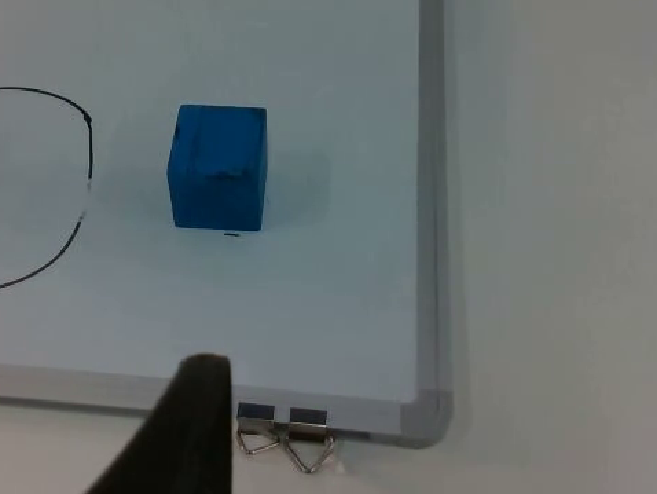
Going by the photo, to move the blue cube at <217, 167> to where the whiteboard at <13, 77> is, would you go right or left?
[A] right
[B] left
[B] left
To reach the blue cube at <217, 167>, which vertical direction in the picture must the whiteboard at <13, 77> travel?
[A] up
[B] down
[B] down
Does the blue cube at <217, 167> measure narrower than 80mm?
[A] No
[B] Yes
[B] Yes
